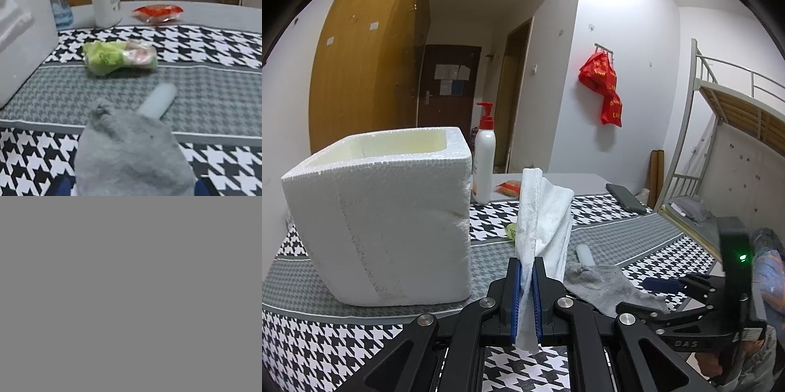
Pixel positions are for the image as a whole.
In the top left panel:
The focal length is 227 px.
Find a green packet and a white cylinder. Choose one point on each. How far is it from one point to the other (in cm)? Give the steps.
Green packet: pixel (120, 57), depth ≈ 23.6 cm
White cylinder: pixel (159, 99), depth ≈ 20.4 cm
Offset in the image plane ≈ 6.1 cm
Depth offset = 23.6 - 20.4 = 3.2 cm
Total distance = √(offset in the image plane² + depth offset²) = √(6.1² + 3.2²) = 6.9 cm
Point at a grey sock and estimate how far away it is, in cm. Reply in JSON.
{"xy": [135, 195], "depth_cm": 14.3}
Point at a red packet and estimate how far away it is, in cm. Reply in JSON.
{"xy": [159, 12], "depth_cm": 34.1}
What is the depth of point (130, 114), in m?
0.175
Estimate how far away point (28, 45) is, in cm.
26.4
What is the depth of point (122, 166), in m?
0.148
